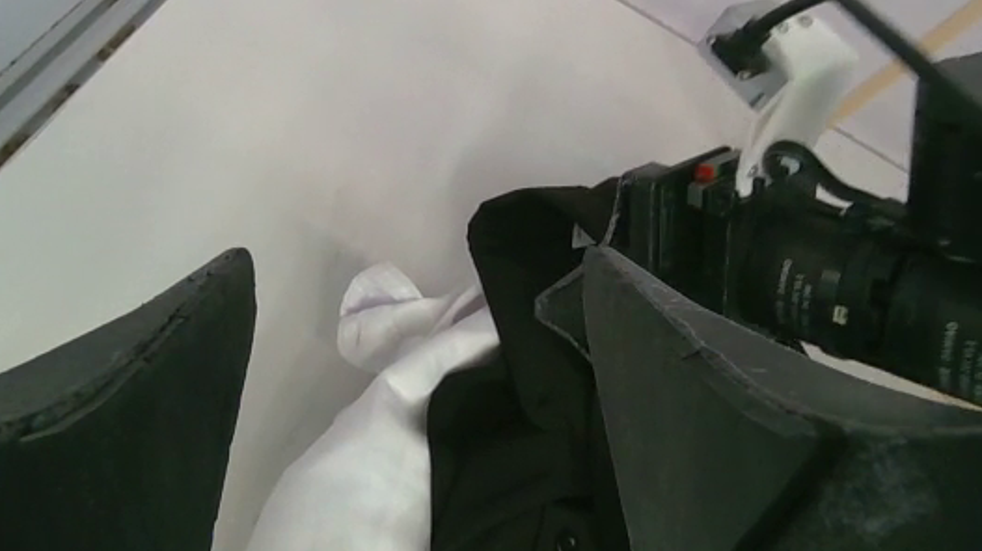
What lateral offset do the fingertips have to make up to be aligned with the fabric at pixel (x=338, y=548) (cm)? left: 3.9 centimetres
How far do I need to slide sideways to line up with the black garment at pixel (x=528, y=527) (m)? right: 0.050 metres
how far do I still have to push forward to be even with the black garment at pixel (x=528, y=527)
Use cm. 1.0 centimetres
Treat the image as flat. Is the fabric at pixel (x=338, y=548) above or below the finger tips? below
